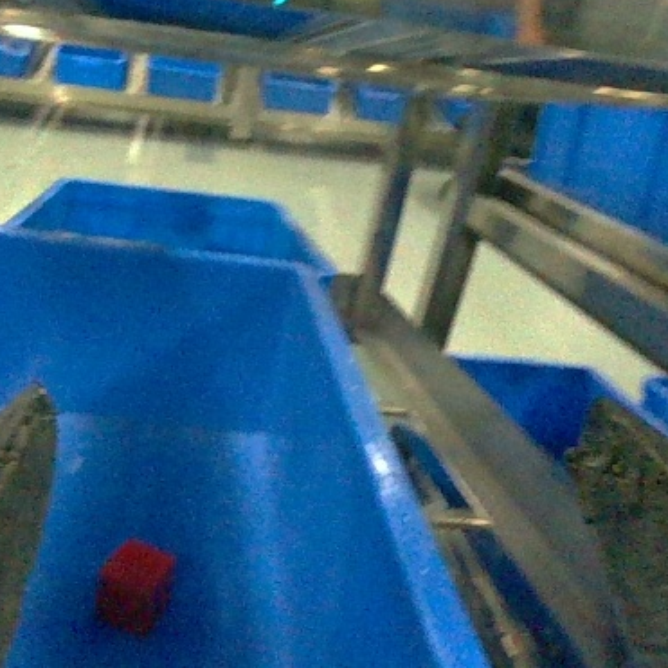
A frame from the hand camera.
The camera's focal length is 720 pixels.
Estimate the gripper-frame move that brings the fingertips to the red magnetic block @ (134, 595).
Left by 83mm, down by 316mm, forward by 185mm.
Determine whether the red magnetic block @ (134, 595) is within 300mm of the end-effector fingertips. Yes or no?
No.
